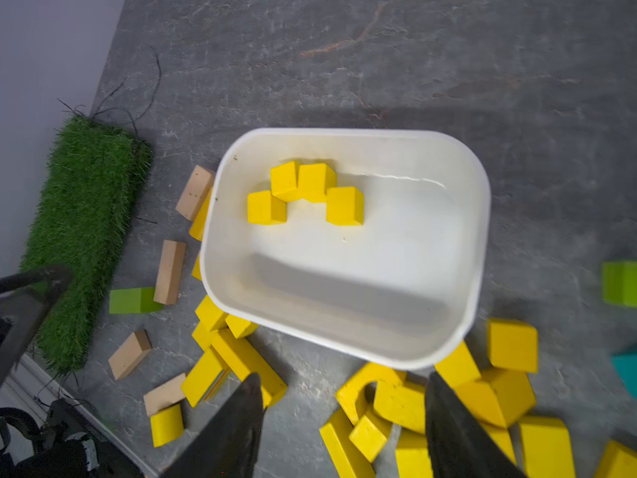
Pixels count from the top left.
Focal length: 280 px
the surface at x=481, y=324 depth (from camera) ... 22.9 cm.
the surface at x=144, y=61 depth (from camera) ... 46.7 cm.
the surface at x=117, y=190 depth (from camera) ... 41.1 cm.
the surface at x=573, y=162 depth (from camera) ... 21.3 cm.
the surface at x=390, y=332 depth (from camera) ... 25.5 cm.
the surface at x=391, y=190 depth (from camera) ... 27.1 cm.
